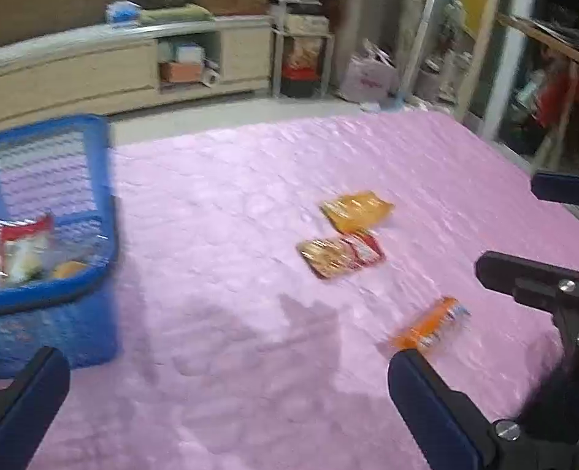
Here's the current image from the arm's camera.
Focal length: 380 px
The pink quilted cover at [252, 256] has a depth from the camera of 41 cm.
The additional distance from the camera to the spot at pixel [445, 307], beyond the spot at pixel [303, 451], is 10 cm.
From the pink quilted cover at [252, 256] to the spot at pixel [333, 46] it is 184 cm.
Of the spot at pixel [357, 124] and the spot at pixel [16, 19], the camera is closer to the spot at pixel [357, 124].
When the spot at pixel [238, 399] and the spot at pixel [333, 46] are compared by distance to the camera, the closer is the spot at pixel [238, 399].
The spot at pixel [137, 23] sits 137 cm from the camera.
